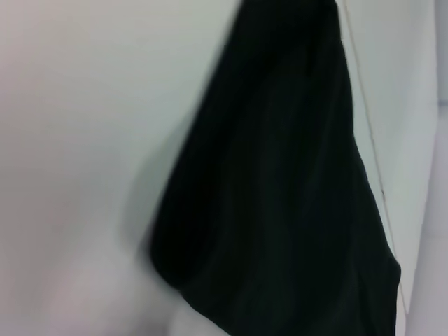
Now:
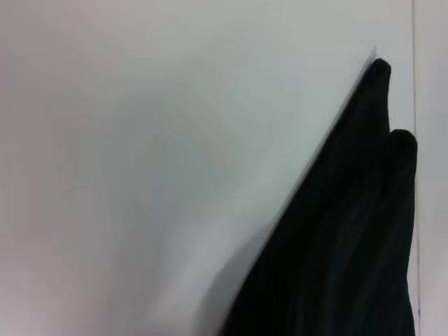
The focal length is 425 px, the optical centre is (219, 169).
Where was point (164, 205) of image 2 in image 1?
[40, 105]
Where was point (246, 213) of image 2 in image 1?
[158, 109]
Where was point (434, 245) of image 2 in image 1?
[388, 127]
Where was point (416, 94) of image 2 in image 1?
out of view
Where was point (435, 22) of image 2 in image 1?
out of view
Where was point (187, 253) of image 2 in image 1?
[89, 157]
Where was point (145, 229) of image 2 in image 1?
[23, 135]
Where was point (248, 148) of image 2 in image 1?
[141, 31]
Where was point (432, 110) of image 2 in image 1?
out of view
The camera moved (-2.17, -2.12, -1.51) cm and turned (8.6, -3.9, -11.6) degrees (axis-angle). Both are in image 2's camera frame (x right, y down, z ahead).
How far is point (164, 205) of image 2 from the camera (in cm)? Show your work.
Same point in image 1: (40, 105)
Lens distortion: small
Corrected for the turn = (40, 105) rotated by (-8.6, 3.9, 11.6) degrees = (85, 139)
Disparity in x = 85 - 164 = -79 px
Pixels from centre = 85 - 219 = -134 px
Depth = (focal length × move right - pixels from centre × move ahead) / disparity = (425 × (-2.17) - (-134) × (-1.51)) / (-79) = (-922.25 - 202.34) / (-79) = -1124.59 / (-79) = 14.2 cm
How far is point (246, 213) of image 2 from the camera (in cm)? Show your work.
Same point in image 1: (158, 109)
Lens distortion: small
Corrected for the turn = (158, 109) rotated by (-8.6, 3.9, 11.6) degrees = (194, 165)
Disparity in x = 194 - 246 = -52 px
Pixels from centre = 194 - 219 = -25 px
Depth = (focal length × move right - pixels from centre × move ahead) / disparity = (425 × (-2.17) - (-25) × (-1.51)) / (-52) = (-922.25 - 37.75) / (-52) = -960 / (-52) = 18.5 cm
